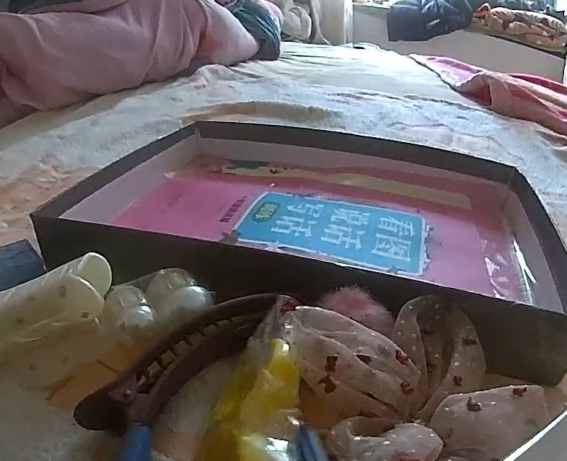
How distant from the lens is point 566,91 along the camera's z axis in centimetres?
137.5

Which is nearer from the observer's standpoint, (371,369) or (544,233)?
(371,369)

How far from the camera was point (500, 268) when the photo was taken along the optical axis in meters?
0.265

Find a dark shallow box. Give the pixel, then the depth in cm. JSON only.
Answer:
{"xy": [543, 315], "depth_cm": 16.4}

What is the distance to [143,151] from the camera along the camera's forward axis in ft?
1.130

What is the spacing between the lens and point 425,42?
2.499 metres

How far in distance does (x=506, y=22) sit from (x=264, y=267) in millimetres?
2902

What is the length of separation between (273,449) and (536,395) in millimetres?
96

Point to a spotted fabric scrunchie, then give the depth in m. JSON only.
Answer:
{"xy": [377, 387], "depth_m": 0.128}

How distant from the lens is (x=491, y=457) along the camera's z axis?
0.112 meters

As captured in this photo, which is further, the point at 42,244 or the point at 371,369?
the point at 42,244

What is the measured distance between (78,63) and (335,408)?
2.532 ft

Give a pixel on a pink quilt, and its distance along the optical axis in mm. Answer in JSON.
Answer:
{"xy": [24, 47], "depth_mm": 624}

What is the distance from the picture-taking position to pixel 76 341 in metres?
0.161

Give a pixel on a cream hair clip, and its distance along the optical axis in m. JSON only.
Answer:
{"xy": [37, 315], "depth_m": 0.152}

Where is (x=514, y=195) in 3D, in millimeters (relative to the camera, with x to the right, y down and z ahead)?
(194, -39, 338)

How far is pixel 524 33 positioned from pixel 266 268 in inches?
114.47

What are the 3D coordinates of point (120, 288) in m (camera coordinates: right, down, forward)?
(-0.069, 0.024, 0.180)

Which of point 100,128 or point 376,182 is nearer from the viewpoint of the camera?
point 376,182

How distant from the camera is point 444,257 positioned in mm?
271

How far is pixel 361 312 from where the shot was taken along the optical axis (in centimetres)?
16.4
